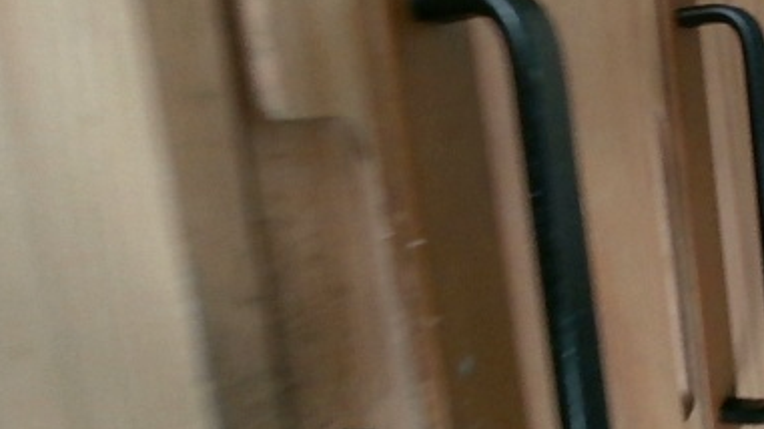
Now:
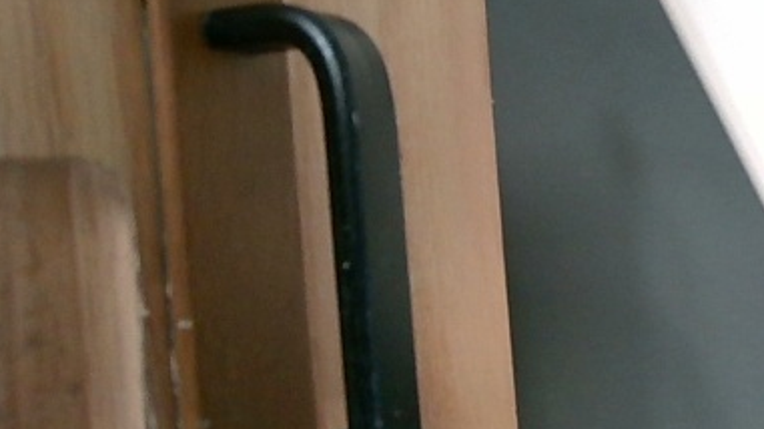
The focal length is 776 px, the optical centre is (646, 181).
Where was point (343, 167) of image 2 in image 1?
moved
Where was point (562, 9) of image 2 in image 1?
out of view
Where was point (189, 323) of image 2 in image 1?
moved
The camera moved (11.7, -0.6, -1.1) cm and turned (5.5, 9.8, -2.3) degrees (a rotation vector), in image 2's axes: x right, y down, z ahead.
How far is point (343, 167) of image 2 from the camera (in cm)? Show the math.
Match in image 1: it moved, so can't triangulate
Depth ≈ 12.8 cm
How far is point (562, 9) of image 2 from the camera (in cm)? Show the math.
Match in image 1: out of view, so can't triangulate
Depth ≈ 41.9 cm
